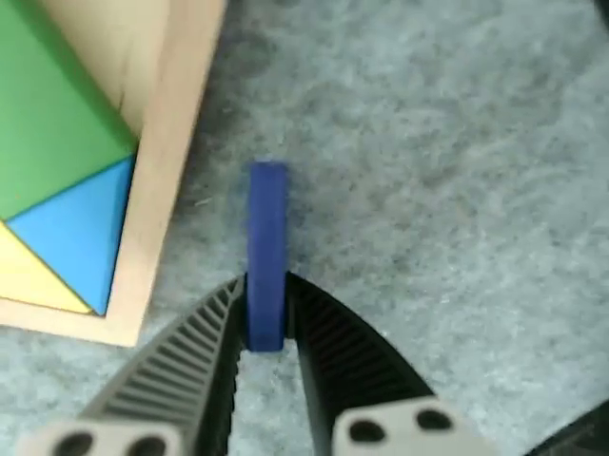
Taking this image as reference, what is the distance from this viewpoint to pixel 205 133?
10.3cm

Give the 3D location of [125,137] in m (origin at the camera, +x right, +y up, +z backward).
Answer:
(-0.039, 0.020, -0.094)

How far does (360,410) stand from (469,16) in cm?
8.4

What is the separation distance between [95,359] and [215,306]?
6.1 centimetres

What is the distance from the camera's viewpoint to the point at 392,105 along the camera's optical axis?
0.103m

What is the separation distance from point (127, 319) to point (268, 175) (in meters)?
0.060

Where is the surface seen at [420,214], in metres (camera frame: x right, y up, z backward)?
(0.033, 0.004, -0.120)

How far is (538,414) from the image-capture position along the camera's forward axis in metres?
0.181

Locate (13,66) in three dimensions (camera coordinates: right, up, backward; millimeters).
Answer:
(-56, 31, -83)

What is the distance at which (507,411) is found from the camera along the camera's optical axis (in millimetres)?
178

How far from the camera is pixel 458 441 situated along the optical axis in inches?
2.76

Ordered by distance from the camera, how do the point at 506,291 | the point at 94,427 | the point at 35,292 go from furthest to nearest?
1. the point at 506,291
2. the point at 35,292
3. the point at 94,427

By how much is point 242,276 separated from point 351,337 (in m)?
0.040

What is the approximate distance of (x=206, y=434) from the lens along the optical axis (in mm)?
77

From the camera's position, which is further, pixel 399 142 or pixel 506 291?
pixel 506 291

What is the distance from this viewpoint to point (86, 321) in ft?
0.400

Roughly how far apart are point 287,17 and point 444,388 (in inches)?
5.58

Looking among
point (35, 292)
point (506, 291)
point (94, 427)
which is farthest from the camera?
point (506, 291)

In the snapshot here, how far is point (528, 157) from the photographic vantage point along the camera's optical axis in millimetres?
113

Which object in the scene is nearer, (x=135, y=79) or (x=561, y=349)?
(x=135, y=79)

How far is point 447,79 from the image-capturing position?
100 mm

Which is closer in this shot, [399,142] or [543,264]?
[399,142]
